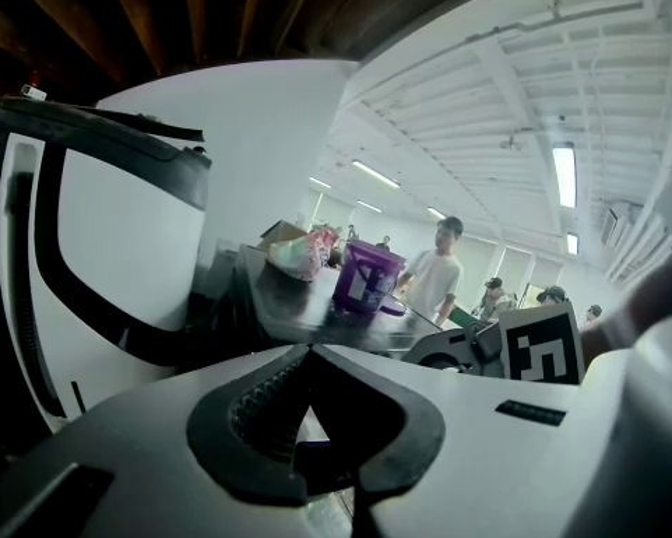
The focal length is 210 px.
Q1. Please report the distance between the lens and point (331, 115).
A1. Close to 1.55 meters.

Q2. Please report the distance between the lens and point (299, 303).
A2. Close to 0.44 meters.

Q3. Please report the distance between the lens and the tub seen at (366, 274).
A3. Close to 0.52 meters.

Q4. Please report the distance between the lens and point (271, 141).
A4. Close to 1.38 meters.

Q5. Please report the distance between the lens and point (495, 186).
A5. Close to 3.00 meters.

